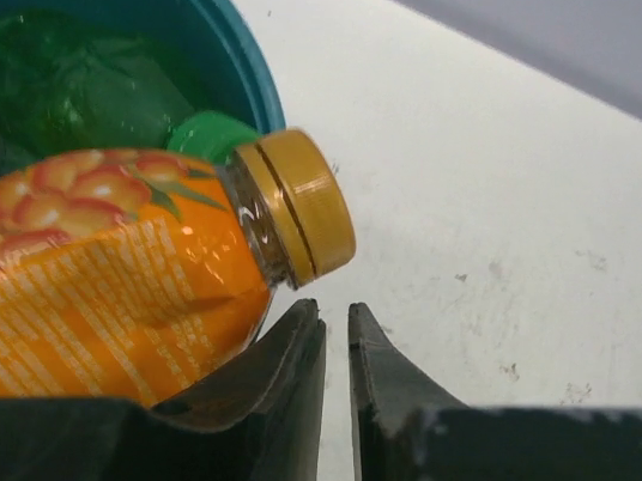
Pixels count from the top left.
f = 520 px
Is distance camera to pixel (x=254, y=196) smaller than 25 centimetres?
Yes
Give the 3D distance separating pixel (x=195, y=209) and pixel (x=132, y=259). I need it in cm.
Best guess: 1.7 centimetres.
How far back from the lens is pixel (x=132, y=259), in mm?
That's 113 millimetres.
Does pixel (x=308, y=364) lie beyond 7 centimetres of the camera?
Yes
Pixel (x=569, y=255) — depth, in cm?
Around 51.3 centimetres.
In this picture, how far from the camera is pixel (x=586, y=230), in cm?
The depth is 52.7 centimetres.
